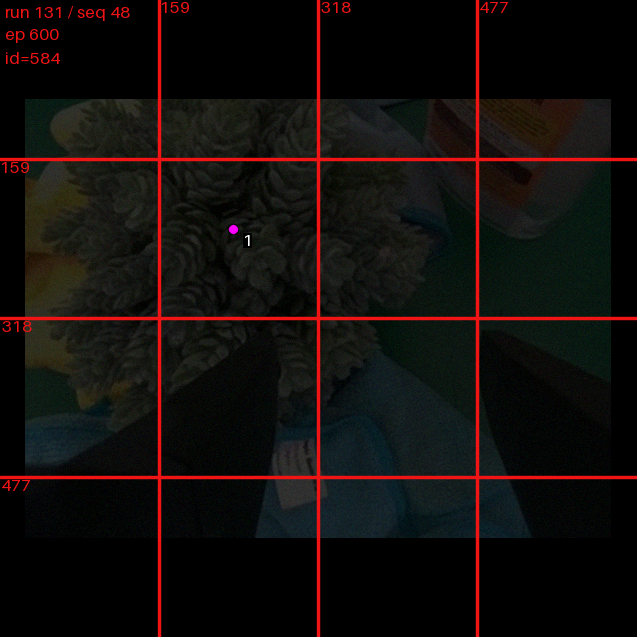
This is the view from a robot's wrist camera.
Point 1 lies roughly 8 centimeters from the fingertips.
